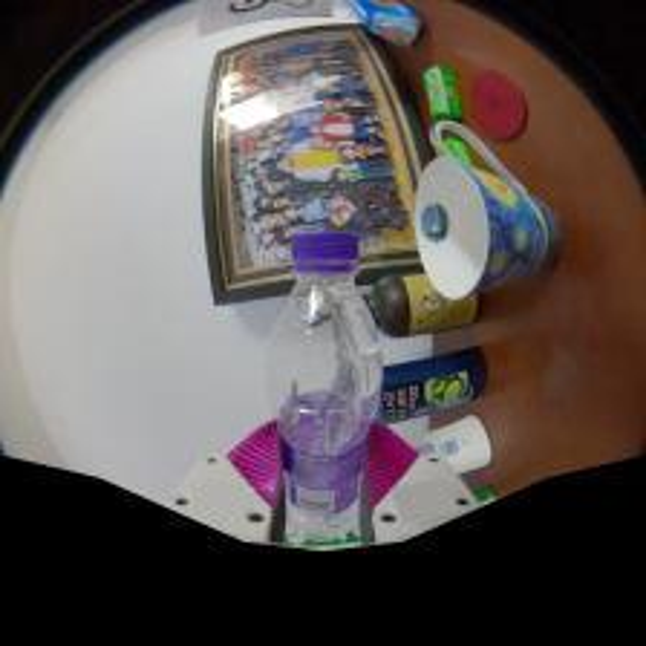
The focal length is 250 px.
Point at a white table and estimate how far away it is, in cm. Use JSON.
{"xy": [116, 347], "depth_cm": 41.7}
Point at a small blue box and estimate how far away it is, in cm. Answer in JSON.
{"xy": [439, 379], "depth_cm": 25.5}
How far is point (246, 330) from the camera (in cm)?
41.6
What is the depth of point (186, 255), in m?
0.39
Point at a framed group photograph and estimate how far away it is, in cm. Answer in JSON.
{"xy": [312, 151], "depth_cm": 30.0}
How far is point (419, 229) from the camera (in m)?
0.19
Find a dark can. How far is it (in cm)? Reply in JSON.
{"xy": [434, 301], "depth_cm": 24.4}
